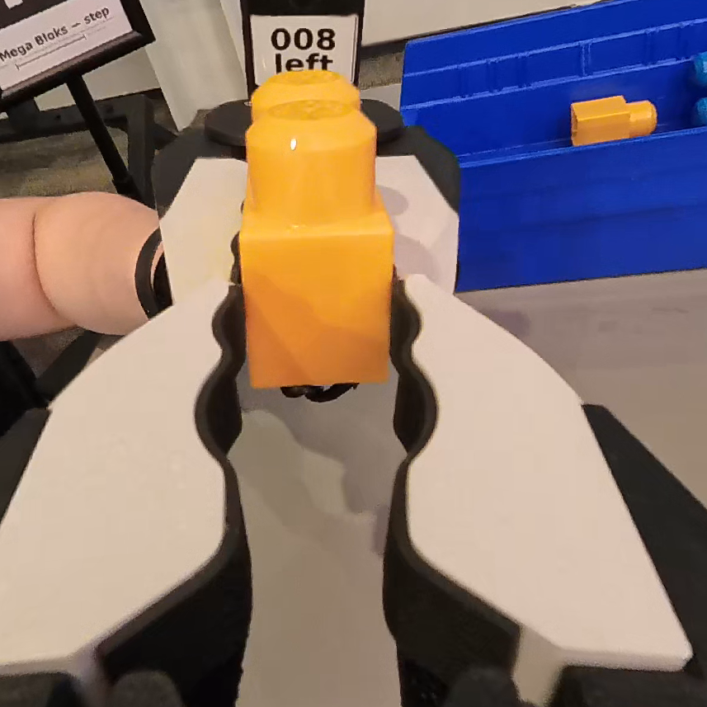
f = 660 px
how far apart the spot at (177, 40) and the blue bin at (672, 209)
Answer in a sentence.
A straight line from the spot at (177, 40) to the blue bin at (672, 209) would be 2.669 m long.
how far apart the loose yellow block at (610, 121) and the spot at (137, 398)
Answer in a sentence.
A straight line from the loose yellow block at (610, 121) to the spot at (137, 398) would be 0.506 m long.
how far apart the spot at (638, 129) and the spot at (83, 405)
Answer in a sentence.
A straight line from the spot at (638, 129) to the spot at (83, 405) would be 0.526 m long.
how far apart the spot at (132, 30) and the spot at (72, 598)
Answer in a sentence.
A straight line from the spot at (132, 30) to the spot at (72, 598) would be 1.005 m long.
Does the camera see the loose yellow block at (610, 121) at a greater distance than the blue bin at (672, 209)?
yes
